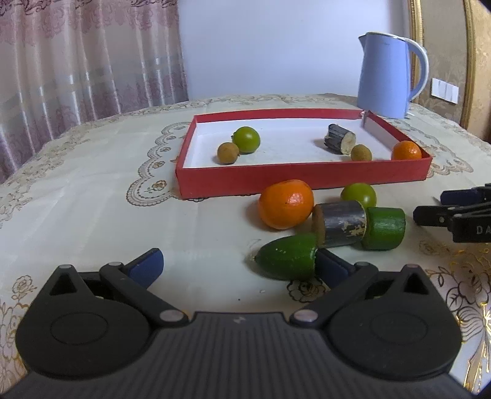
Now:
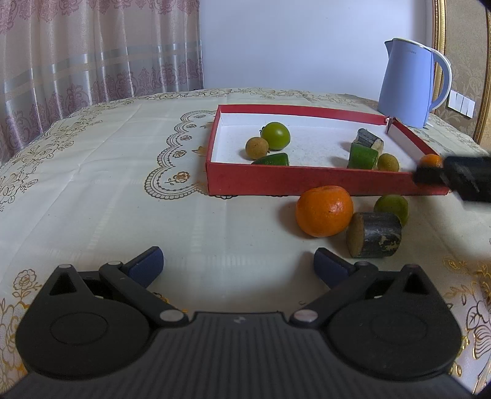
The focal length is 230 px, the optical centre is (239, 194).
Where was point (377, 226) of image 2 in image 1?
[337, 213]
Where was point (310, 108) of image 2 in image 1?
[282, 110]
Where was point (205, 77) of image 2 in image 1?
[190, 89]
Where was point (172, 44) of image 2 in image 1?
[155, 59]
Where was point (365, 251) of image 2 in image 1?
[328, 238]
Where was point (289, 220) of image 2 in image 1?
[256, 216]
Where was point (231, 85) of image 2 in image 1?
[215, 95]
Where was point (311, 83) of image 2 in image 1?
[293, 86]
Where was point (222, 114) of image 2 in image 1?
[197, 124]
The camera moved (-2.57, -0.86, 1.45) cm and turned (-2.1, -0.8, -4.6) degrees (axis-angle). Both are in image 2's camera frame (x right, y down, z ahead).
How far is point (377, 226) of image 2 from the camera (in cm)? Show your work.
Same point in image 1: (337, 213)
Lens distortion: too large to triangulate
Depth by eye ~ 13.8 cm
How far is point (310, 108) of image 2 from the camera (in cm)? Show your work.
Same point in image 1: (282, 110)
Lens distortion: too large to triangulate
Depth by eye ~ 34.2 cm
